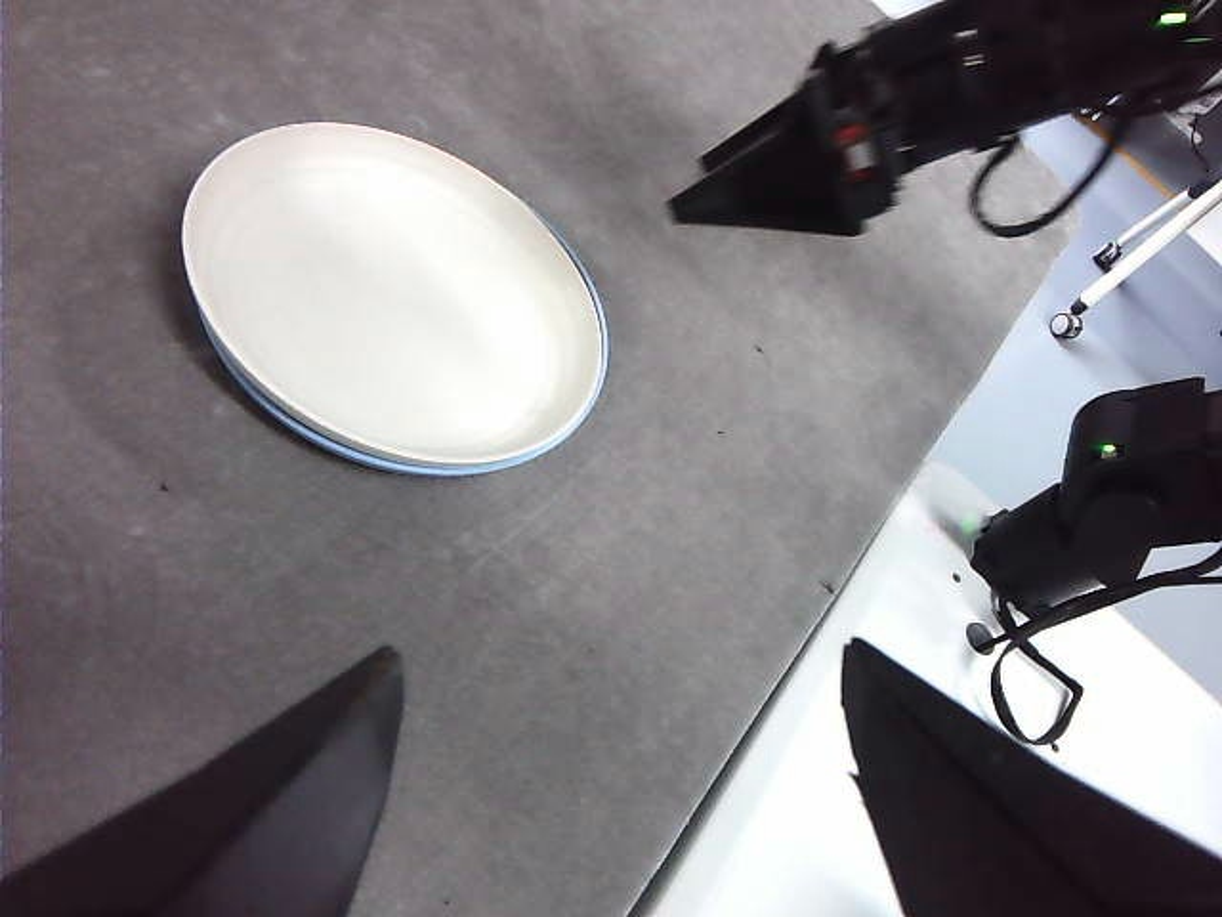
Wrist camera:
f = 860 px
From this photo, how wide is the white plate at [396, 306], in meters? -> Approx. 0.20 m.
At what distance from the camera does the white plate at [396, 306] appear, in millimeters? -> Approx. 445 mm.
